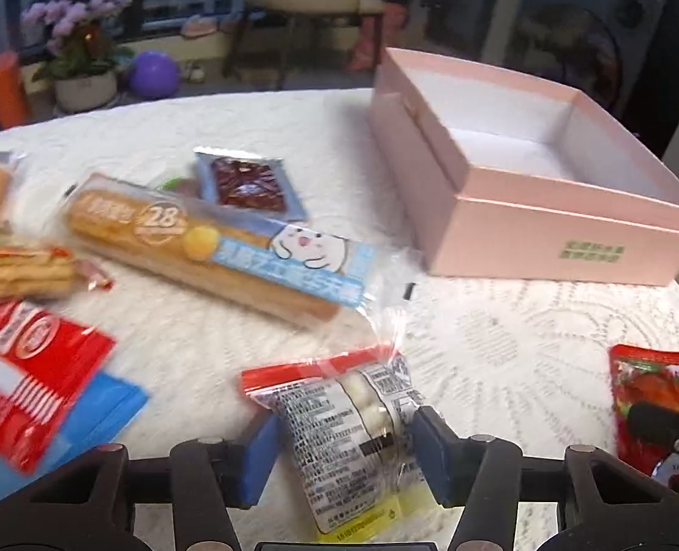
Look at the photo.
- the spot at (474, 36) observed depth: 71.2 inches
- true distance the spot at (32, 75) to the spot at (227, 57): 33.5 inches
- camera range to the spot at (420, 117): 10.4 inches
